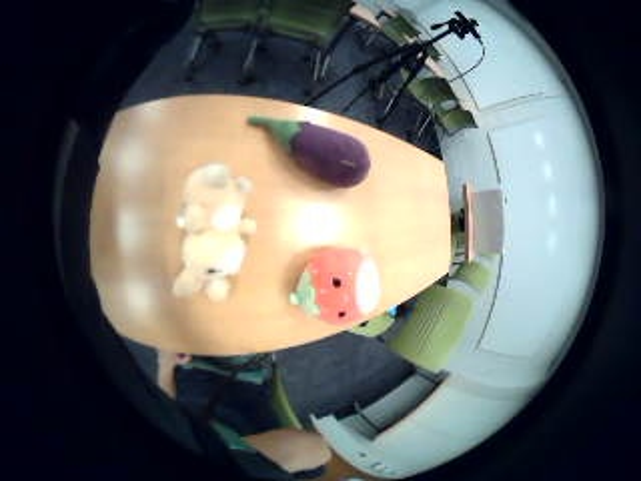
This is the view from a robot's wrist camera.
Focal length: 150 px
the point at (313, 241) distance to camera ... 24.8 cm
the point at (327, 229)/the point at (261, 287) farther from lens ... The point at (327, 229)
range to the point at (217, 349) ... 17.1 cm
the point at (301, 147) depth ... 18.7 cm
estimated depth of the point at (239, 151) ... 19.3 cm
